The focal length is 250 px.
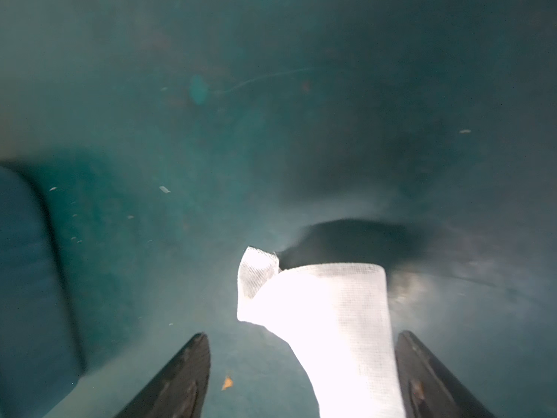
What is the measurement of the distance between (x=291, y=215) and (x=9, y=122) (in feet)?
0.905

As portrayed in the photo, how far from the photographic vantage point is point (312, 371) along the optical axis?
0.122 metres

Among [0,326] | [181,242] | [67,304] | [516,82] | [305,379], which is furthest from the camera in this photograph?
[67,304]

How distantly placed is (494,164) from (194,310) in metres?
0.204

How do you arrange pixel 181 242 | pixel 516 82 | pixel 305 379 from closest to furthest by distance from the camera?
pixel 516 82
pixel 305 379
pixel 181 242

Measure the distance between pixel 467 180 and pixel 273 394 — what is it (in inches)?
7.05

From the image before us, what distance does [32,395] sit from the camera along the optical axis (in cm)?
23.2

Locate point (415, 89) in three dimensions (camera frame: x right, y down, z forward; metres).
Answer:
(0.061, -0.050, 0.107)

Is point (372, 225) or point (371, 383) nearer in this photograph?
point (371, 383)

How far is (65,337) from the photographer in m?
0.255

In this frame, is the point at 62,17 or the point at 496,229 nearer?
the point at 496,229

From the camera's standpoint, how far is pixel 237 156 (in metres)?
0.152

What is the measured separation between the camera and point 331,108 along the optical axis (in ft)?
0.406

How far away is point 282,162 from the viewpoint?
0.462 feet

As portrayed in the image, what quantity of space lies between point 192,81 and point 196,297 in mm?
139

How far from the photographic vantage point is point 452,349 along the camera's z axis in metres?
0.123

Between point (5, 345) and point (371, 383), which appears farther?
point (5, 345)

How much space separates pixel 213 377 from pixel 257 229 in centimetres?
12.9

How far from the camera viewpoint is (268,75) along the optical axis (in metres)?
0.134

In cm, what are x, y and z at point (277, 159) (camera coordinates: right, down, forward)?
(0.0, -2.6, 14.2)

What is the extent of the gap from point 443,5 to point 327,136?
0.067m

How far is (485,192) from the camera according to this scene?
0.340 ft

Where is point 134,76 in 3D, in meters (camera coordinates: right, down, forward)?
(-0.095, -0.082, 0.172)
